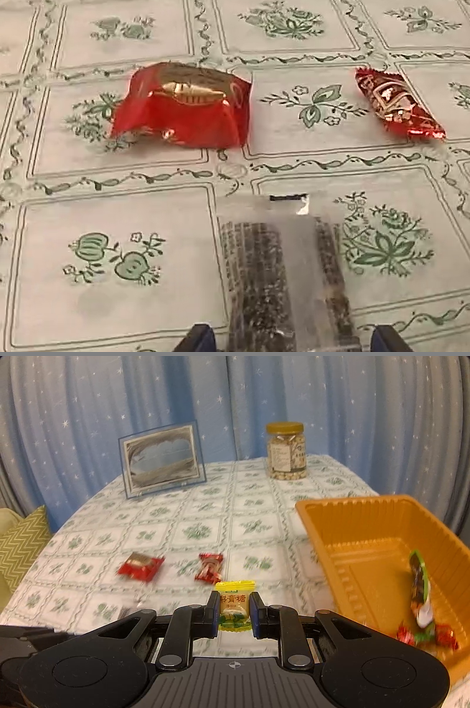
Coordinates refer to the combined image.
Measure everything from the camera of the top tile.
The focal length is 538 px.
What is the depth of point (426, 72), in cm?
31.0
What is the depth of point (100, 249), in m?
0.201
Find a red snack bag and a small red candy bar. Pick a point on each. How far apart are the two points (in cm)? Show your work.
Red snack bag: pixel (184, 105), depth ≈ 22.9 cm
Small red candy bar: pixel (398, 105), depth ≈ 25.8 cm
Difference across the image ≈ 9.9 cm
Depth difference = 25.8 − 22.9 = 2.9 cm
Straight-line distance = √(difference across the image² + depth difference²) = √(9.9² + 2.9²) = 10.3 cm
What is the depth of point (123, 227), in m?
0.209
